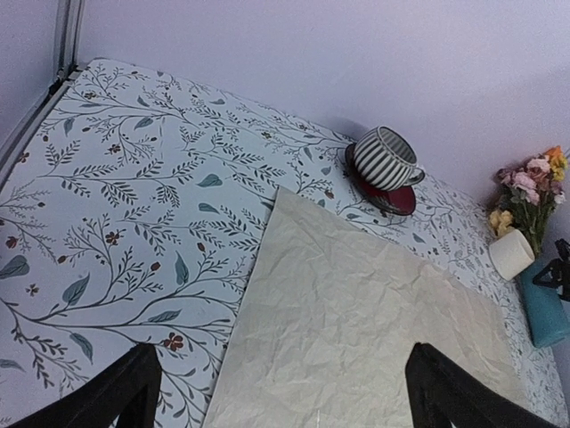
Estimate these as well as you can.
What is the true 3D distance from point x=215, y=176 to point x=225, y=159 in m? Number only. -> 0.037
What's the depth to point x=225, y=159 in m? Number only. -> 0.370
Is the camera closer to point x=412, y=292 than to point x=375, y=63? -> Yes
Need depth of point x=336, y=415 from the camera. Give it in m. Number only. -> 0.233
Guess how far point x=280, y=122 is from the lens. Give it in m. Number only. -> 0.481
